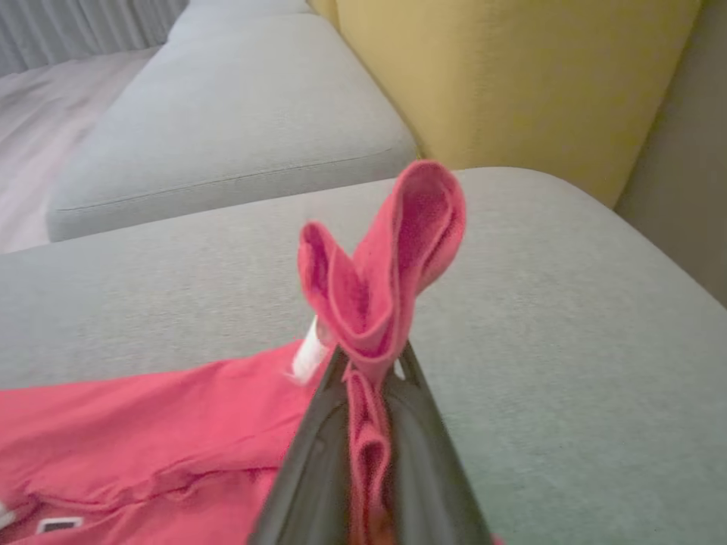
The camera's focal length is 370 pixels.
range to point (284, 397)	7 inches
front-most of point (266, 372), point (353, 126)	point (266, 372)
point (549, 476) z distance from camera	7 inches
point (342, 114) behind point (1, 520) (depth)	17 inches
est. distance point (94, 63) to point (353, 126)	125 inches
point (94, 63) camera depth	108 inches
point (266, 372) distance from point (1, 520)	5 inches
